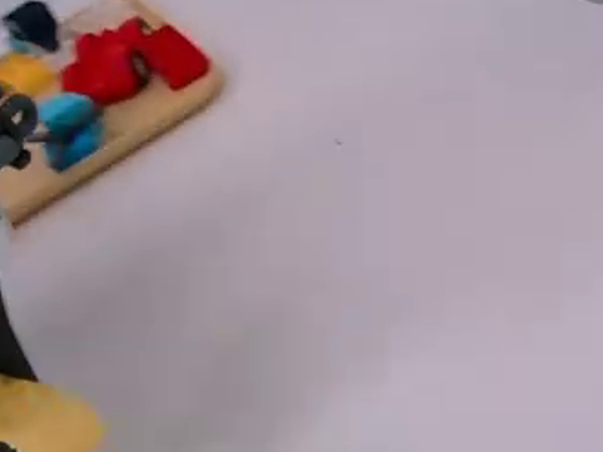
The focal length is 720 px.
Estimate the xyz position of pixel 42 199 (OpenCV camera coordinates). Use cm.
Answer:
(-16.7, -1.7, 47.9)

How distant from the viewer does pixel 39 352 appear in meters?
0.386

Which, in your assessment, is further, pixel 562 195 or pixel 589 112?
pixel 589 112

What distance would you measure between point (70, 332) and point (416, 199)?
0.637 feet

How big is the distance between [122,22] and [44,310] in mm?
274

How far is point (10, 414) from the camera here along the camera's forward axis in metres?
0.254

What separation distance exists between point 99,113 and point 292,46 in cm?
14.4

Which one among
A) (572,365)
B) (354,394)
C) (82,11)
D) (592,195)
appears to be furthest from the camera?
(82,11)

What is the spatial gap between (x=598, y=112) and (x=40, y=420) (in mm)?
291

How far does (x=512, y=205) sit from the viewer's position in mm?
333

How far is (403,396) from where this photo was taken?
0.927 ft

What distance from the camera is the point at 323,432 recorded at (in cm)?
28.5

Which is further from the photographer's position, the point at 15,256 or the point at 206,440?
the point at 15,256

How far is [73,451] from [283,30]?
374mm

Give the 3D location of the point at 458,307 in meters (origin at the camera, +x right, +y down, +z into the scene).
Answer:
(0.068, 0.035, 0.304)

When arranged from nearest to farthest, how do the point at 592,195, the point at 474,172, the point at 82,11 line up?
the point at 592,195 < the point at 474,172 < the point at 82,11

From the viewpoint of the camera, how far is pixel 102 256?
0.425 m

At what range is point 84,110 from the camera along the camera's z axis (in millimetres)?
499

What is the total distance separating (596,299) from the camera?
0.916ft

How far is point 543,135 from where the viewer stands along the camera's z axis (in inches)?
14.12

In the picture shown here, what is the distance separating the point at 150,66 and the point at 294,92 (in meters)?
0.135

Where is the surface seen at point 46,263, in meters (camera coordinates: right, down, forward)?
(-0.151, 0.022, 0.440)
